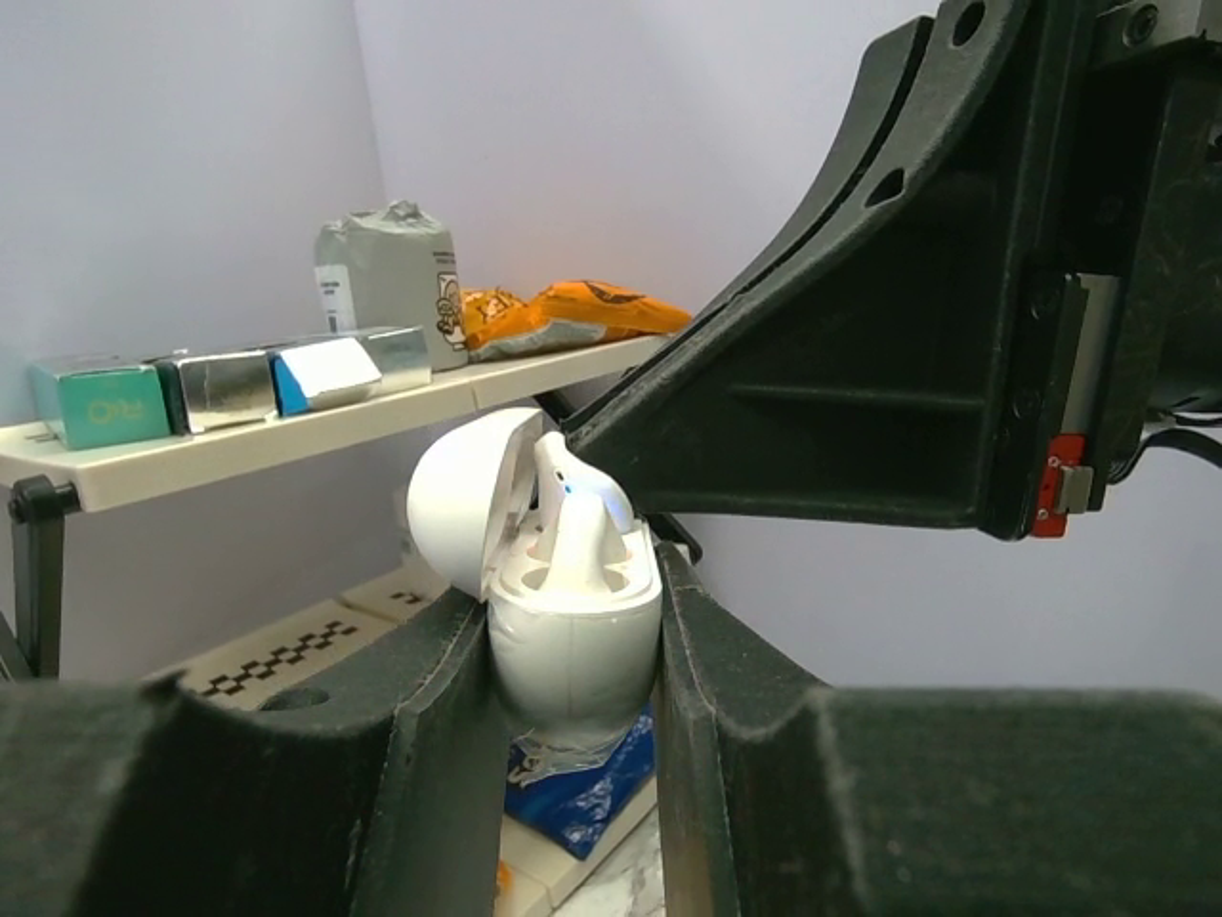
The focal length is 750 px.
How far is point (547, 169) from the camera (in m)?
0.750
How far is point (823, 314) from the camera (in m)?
0.143
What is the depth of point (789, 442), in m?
0.148
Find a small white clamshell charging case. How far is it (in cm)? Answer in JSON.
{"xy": [569, 587], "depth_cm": 9.6}
